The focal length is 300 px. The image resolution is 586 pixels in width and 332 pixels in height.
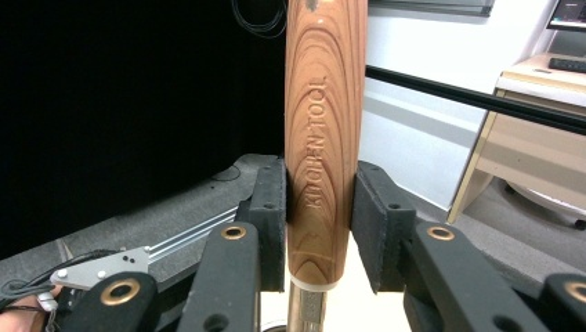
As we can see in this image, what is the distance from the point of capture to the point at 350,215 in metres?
0.103

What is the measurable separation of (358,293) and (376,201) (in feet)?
1.291

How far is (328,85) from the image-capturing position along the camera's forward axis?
0.281 feet

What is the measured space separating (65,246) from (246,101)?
1.020 m

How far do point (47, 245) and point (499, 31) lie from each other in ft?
6.349

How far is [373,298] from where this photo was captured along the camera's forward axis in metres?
0.422

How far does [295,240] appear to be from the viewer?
4.04 inches

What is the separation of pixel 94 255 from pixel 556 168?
1.407 meters

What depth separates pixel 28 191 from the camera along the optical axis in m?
1.030

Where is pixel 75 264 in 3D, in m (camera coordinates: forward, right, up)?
(0.253, -0.184, -0.084)

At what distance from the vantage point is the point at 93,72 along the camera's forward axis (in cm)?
100.1

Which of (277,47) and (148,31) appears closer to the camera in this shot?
(148,31)

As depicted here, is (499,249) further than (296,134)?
Yes

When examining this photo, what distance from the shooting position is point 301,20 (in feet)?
0.275

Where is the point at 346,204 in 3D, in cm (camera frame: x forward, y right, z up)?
(9.8, 1.8, -1.2)

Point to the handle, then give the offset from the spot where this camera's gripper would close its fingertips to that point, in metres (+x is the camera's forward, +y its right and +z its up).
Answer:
(324, 132), offset (-0.023, 0.001, 0.017)

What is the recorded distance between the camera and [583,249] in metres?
1.320

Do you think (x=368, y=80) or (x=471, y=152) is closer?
(x=471, y=152)
